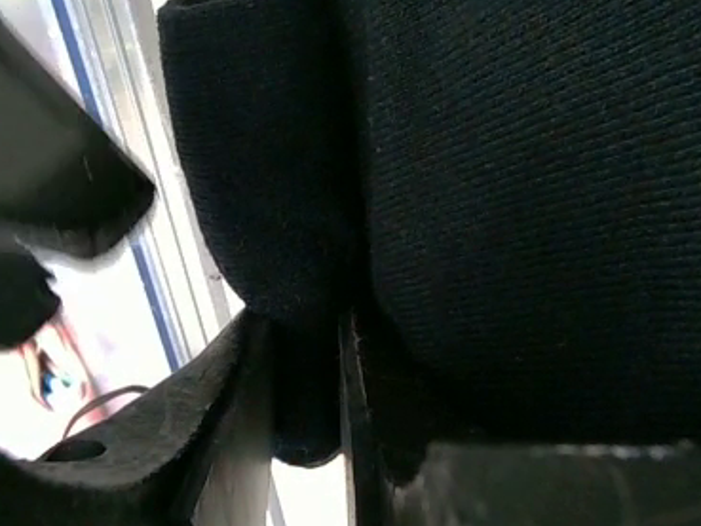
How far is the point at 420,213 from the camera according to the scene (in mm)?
107

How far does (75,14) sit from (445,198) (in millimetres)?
196

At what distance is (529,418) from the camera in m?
0.104

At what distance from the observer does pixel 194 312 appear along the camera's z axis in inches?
11.21

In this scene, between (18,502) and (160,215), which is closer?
(18,502)

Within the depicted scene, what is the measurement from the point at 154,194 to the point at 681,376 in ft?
0.219

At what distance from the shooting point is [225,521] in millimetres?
98

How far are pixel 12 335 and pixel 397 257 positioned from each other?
0.063 m

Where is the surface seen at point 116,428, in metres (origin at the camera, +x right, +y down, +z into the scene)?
(-0.026, 0.018, 0.083)

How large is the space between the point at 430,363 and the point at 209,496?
0.142 feet

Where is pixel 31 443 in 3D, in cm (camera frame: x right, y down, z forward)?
(-32.9, 18.6, 77.3)

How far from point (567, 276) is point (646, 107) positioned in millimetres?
24

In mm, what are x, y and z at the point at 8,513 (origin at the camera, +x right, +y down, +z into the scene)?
(-19, 14, 42)

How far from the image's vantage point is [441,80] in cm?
9.6

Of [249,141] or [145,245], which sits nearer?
[249,141]

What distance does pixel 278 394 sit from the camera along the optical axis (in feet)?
0.479

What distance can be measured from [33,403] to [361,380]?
28.63 inches

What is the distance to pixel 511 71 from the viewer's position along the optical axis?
0.086 metres

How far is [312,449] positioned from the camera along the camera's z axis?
0.493ft

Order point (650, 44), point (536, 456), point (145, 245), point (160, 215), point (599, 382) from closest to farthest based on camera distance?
point (536, 456) → point (650, 44) → point (599, 382) → point (160, 215) → point (145, 245)

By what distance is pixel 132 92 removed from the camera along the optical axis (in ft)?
0.771

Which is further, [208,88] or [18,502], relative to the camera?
[208,88]

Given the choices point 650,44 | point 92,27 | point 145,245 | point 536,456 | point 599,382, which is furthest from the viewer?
point 145,245
